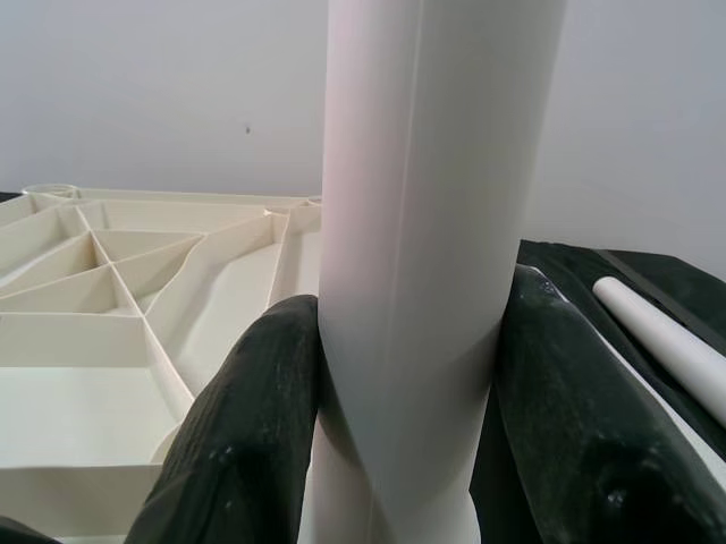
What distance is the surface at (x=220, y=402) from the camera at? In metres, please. 0.061 meters
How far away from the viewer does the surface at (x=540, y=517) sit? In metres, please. 0.064 meters
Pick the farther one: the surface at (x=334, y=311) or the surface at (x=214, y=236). The surface at (x=214, y=236)
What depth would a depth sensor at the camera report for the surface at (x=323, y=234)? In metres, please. 0.078 meters
